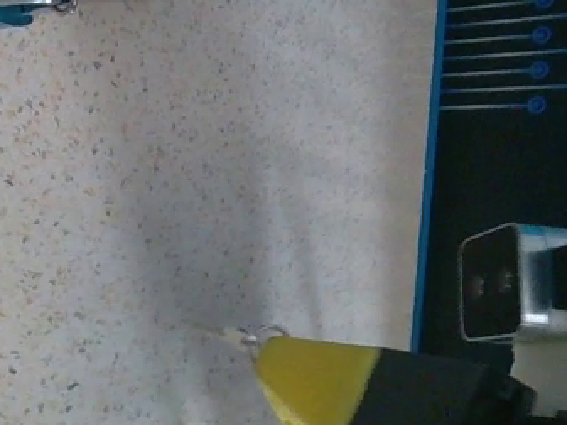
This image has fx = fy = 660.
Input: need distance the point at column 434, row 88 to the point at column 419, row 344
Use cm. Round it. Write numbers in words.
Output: twenty-eight centimetres
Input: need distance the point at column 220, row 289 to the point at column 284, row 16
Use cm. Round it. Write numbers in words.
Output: seventeen centimetres
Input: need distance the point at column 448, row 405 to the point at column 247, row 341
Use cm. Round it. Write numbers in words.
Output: eighteen centimetres
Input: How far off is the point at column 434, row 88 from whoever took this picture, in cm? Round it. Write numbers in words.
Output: seventy-four centimetres
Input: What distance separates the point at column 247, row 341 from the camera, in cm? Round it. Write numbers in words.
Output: thirty-eight centimetres
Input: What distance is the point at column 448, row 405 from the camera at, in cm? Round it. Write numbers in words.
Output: twenty-one centimetres
